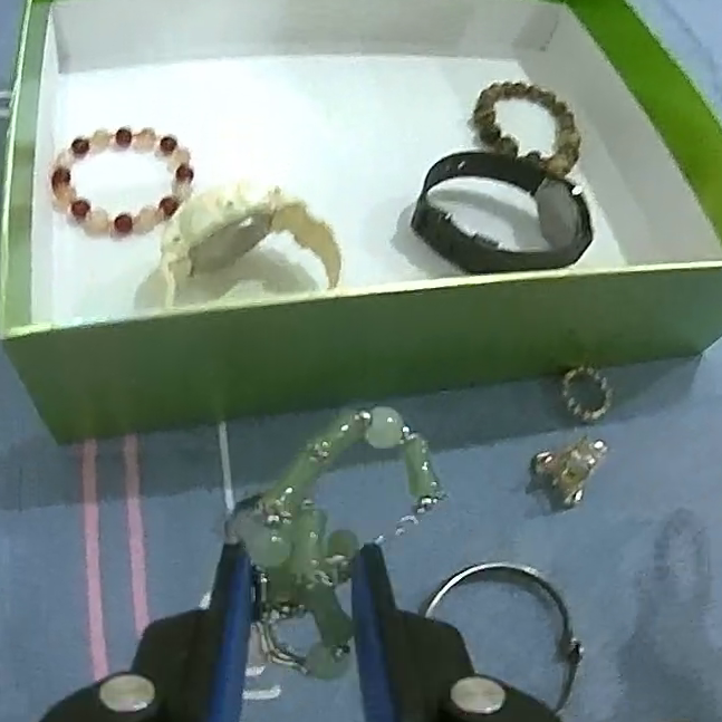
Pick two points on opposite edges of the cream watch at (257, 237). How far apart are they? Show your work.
True span: about 6.0 cm
Edge pixels: (160, 248), (330, 230)
Span in pixels = sqrt((330 - 160)^2 + (248 - 230)^2) = 171 px
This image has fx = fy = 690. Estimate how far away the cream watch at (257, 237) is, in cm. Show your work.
Distance from the camera = focal length * true span / span in pixels = 690 * 6.0 / 171 = 24.2 cm
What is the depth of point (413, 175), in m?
0.293
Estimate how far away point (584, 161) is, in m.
0.312
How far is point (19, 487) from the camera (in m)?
0.215
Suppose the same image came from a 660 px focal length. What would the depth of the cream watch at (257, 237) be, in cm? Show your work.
Distance from the camera = focal length * true span / span in pixels = 660 * 6.0 / 171 = 23.2 cm
